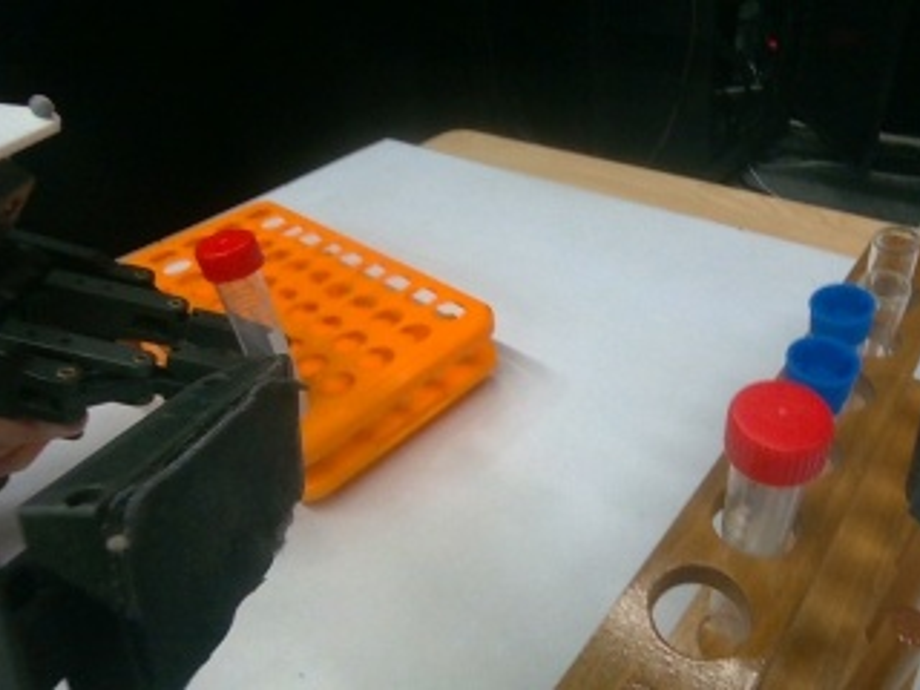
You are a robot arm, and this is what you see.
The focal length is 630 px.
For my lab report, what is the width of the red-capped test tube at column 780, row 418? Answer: About 17 millimeters across.
